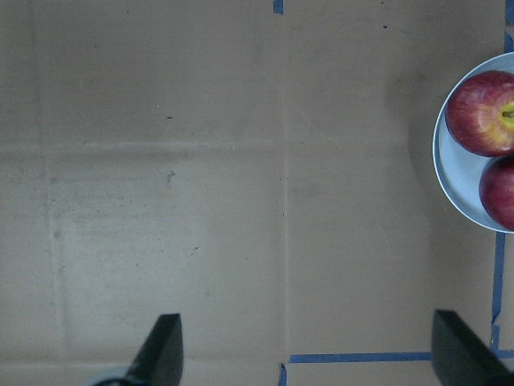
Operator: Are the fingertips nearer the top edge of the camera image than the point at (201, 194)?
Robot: No.
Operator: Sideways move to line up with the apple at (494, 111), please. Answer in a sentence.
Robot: The left/right gap between the gripper fingers and the apple at (494, 111) measures 17.7 centimetres right.
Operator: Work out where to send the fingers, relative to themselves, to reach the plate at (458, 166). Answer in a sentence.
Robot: Measured from the fingertips in the gripper frame, the plate at (458, 166) lies 17.5 centimetres right, 3.9 centimetres up and 26.8 centimetres forward.
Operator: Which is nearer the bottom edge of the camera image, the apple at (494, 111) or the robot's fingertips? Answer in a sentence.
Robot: The robot's fingertips are nearer the bottom of the camera image than the apple at (494, 111).
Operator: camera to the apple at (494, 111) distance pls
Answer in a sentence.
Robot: The apple at (494, 111) sits 35.5 centimetres from the camera.
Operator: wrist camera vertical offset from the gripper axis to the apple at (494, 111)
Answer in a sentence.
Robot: In the gripper's frame, the apple at (494, 111) sits relative to its pointing line, up or down, at 9.2 centimetres up.
